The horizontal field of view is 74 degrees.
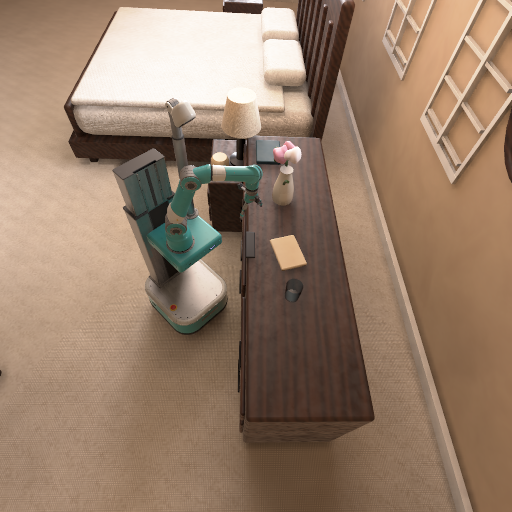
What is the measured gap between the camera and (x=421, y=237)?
2309 mm

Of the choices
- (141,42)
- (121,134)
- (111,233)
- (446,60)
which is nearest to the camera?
(446,60)

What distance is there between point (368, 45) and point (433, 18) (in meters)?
1.259

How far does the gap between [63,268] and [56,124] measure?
186.7 centimetres

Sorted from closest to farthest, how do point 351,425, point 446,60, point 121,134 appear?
point 351,425 → point 446,60 → point 121,134

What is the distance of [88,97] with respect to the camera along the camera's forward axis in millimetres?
2766

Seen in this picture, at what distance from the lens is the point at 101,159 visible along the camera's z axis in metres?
3.244

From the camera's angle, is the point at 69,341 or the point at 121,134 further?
the point at 121,134

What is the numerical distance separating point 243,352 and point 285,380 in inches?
8.91

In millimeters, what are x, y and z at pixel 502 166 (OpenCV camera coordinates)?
(1177, -427, 1605)

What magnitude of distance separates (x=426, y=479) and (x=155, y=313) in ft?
6.354

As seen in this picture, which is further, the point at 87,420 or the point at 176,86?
the point at 176,86

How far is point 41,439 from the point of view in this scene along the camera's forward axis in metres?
1.909

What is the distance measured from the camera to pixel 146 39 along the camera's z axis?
338.2 cm

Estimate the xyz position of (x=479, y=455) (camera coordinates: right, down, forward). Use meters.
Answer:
(1.145, 1.022, 1.723)

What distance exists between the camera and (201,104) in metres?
2.801

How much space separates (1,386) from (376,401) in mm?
2319

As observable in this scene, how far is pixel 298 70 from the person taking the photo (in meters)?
2.922

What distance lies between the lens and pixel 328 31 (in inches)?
94.49

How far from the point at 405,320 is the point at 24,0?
6.959 meters

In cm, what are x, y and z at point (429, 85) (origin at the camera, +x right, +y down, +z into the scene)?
(115.8, -113.8, 224.4)

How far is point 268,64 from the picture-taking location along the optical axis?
2961 mm

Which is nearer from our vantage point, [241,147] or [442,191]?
[442,191]
